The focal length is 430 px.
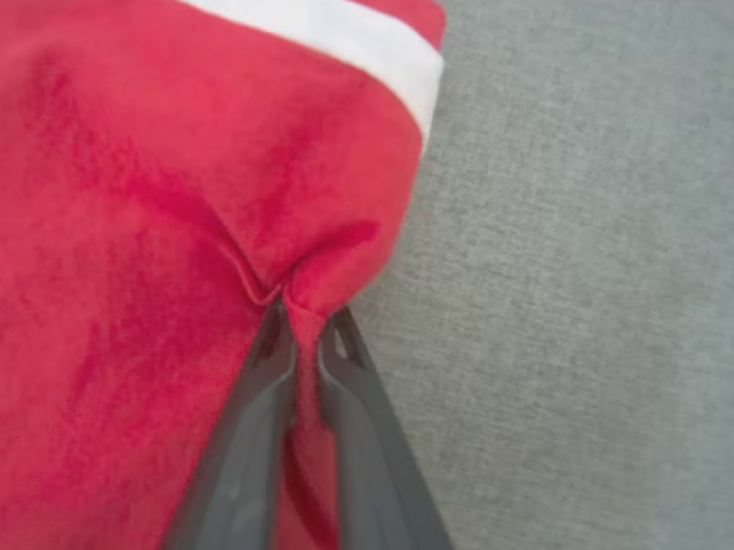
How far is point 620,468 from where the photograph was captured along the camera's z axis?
0.400ft

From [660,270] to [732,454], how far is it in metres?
0.06

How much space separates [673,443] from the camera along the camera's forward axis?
12.5cm

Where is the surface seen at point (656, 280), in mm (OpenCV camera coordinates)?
(83, 2, 130)

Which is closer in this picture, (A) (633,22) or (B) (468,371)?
(B) (468,371)

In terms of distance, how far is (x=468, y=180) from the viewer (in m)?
0.12

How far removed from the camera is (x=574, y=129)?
13.3 centimetres

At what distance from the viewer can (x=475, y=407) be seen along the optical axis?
118 millimetres

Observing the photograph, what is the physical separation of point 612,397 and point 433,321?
0.06 metres

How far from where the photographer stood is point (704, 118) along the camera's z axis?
0.14m

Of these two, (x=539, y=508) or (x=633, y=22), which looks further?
(x=633, y=22)

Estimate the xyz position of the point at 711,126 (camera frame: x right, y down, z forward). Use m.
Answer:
(0.106, -0.046, 0.140)

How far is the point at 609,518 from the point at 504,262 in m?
0.08

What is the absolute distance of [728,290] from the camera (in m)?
0.13

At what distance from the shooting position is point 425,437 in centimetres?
11.5

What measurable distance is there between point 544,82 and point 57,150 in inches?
5.35

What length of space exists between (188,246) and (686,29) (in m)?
0.17

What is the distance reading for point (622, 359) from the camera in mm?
125

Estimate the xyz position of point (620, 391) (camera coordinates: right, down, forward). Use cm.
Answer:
(7.1, 3.3, 12.4)
